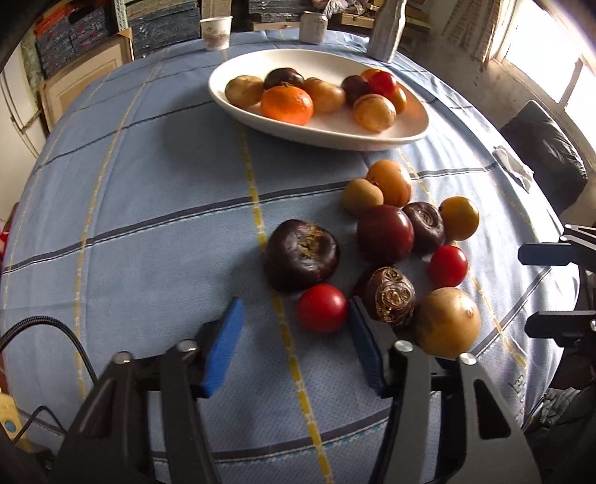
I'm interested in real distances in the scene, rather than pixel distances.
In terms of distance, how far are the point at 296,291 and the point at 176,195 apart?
0.394 feet

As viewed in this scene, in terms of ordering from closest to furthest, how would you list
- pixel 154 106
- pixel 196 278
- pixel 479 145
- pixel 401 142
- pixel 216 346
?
pixel 216 346, pixel 196 278, pixel 401 142, pixel 154 106, pixel 479 145

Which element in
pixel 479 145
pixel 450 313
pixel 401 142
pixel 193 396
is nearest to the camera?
pixel 193 396

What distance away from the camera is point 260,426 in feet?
0.314

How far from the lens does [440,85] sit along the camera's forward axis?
35.3 cm

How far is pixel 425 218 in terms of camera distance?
5.86 inches

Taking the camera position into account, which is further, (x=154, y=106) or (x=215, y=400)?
(x=154, y=106)

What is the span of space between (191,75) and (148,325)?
1.236 feet

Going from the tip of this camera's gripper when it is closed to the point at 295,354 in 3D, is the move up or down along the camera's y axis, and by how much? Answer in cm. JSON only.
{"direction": "down", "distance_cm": 2.6}

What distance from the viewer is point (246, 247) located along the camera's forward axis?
14.7cm

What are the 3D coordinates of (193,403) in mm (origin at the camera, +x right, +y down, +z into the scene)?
(-30, 46, 50)

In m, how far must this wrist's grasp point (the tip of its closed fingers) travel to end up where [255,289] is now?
0.025

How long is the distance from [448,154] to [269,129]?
0.226 meters

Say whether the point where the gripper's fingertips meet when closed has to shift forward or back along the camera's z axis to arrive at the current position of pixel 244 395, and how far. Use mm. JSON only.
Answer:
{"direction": "back", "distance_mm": 26}

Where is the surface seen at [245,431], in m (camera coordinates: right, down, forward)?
(-0.027, 0.103, 0.093)

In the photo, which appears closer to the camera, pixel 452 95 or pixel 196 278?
pixel 196 278

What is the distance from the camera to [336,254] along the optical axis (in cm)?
13.3

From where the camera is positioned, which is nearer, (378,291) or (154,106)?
(378,291)

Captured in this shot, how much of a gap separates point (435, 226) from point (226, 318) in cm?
15.1

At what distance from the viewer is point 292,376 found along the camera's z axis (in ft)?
0.368

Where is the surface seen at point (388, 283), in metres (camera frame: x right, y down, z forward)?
(0.053, 0.021, 0.120)

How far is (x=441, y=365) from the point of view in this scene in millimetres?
68

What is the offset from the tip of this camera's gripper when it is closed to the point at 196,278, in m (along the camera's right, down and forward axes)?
(-0.062, -0.014, 0.004)

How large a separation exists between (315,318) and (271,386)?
47 mm

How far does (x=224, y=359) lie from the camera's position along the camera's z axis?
82 mm

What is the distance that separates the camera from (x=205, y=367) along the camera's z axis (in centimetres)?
6.8

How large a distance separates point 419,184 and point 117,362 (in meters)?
0.250
